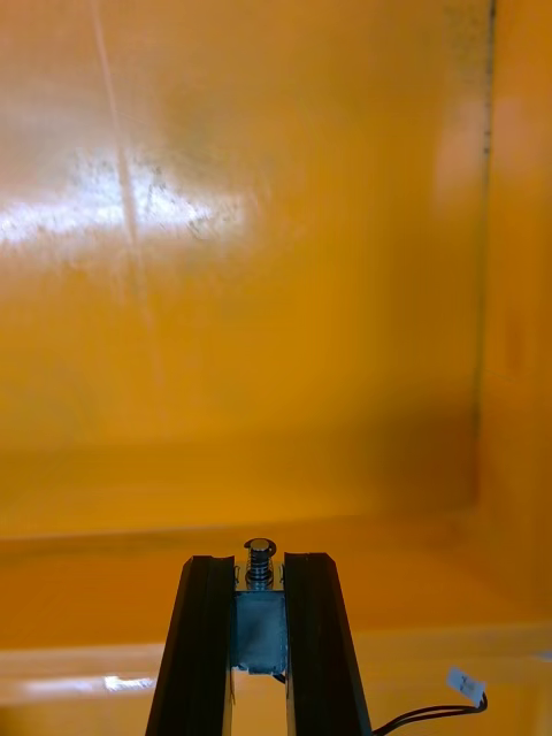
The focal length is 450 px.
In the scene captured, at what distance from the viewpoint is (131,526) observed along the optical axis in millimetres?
243

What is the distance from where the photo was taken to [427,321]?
205 mm

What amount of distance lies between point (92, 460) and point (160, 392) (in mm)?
54

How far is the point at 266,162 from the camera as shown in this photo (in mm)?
188

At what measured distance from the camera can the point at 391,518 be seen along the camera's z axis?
0.771ft

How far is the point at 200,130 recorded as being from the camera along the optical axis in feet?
0.608

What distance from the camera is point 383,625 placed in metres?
0.180

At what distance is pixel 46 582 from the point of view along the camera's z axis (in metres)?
0.221

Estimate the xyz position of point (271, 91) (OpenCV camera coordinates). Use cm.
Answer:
(0.3, -10.7, 18.0)

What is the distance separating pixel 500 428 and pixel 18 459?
23.6 centimetres

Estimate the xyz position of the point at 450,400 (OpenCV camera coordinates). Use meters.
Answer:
(0.089, 0.021, 0.216)

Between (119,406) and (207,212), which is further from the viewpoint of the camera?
(119,406)

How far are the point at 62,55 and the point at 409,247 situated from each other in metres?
0.162

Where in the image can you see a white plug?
(466, 687)

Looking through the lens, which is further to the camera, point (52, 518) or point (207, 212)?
point (52, 518)

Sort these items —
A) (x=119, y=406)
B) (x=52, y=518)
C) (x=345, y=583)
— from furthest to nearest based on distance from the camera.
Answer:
(x=52, y=518) > (x=119, y=406) > (x=345, y=583)

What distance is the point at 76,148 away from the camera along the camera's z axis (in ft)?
0.618

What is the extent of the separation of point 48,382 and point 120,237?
8.0cm
